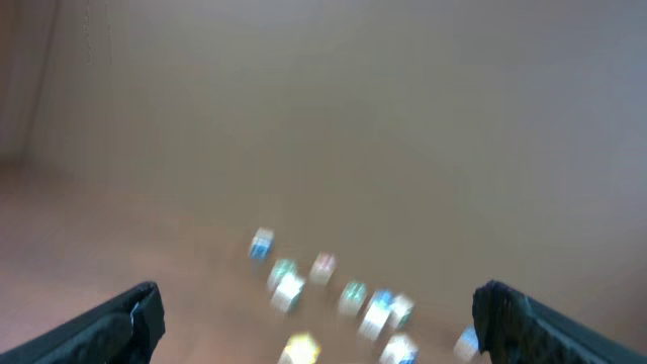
What's the lateral misalignment of the pale wooden cube located at (288, 291) relative to the jaws in centimeters? -> 5.3 to the left
How much distance separates the camera from the pale wooden cube located at (288, 291) in centimeters? -> 49.0
